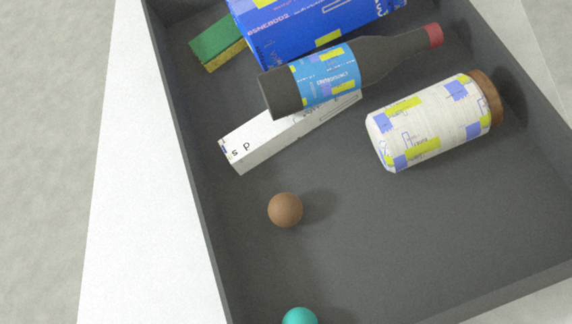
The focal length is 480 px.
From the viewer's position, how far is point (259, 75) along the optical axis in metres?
0.579

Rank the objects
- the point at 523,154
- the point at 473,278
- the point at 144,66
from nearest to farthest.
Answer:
the point at 473,278 → the point at 523,154 → the point at 144,66

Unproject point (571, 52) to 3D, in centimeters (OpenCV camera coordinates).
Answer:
(89.0, -33.9, 150.3)

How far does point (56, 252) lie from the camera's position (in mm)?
1688

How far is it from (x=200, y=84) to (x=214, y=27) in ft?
0.304

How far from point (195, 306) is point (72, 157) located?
1.465 meters

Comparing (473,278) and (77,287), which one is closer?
(473,278)

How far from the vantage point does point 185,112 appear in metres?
0.689

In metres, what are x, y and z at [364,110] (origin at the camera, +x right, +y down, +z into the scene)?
(0.105, -0.069, 0.645)

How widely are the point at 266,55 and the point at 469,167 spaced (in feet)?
0.925

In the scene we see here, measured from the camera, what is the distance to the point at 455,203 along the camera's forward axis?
559 millimetres

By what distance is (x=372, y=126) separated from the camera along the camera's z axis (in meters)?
0.550

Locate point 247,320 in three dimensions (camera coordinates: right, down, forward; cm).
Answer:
(-4.4, 17.9, 54.5)

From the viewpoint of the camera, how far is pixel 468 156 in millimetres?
580

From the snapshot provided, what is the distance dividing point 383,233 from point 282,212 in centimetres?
12.1

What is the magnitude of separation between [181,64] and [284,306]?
0.418 metres

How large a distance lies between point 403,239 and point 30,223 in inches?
64.03

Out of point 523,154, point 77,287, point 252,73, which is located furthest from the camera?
point 77,287

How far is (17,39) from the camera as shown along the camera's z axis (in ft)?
7.432

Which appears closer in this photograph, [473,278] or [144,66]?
[473,278]

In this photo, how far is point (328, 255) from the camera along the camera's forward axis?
572 mm

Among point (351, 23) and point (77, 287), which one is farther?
point (77, 287)

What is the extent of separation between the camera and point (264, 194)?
63.0cm
